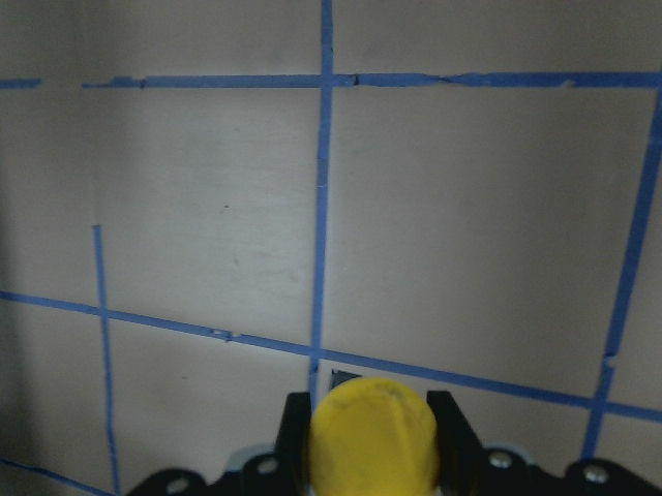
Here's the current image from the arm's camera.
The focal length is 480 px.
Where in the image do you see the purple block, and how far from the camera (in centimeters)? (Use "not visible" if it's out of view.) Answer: not visible
